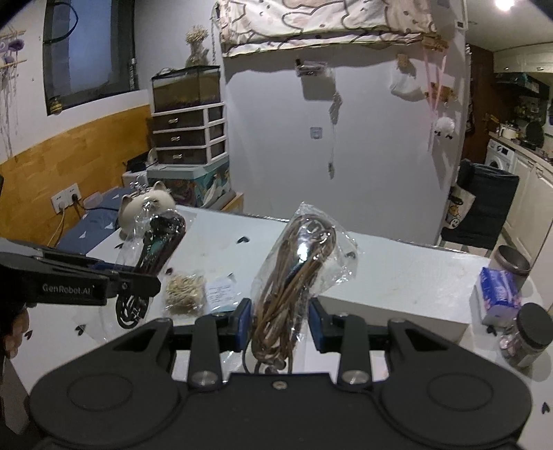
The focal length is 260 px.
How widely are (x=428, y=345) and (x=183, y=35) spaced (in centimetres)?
156.3

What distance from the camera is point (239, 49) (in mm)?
943

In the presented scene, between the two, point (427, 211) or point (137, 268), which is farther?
point (427, 211)

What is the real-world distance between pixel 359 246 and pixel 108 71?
1.61m

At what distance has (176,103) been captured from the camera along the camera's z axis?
1.03 m

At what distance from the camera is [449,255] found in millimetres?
535

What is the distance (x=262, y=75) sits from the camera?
3.365ft

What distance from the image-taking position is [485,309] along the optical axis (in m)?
0.36

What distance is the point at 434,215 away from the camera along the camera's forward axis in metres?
1.09

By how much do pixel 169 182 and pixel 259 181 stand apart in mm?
474

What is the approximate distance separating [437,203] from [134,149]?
166.5 centimetres

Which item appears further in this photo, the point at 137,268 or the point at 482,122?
the point at 482,122

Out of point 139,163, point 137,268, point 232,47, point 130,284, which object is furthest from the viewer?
point 139,163

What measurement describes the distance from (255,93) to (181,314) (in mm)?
1071

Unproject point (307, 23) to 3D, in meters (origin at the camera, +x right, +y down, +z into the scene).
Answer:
(0.110, -0.903, 0.788)

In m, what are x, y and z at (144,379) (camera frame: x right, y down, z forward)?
(-0.035, 0.036, 0.052)

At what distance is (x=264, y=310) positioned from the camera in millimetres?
145

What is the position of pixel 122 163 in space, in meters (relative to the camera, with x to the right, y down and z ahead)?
(-0.899, -0.433, 1.217)

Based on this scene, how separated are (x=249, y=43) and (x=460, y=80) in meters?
0.94

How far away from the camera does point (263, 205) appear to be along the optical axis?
55.44 inches

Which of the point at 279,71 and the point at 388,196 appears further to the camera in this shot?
the point at 388,196

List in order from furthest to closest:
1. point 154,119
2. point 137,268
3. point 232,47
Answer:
point 154,119 > point 232,47 > point 137,268

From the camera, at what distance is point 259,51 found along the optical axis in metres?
0.93
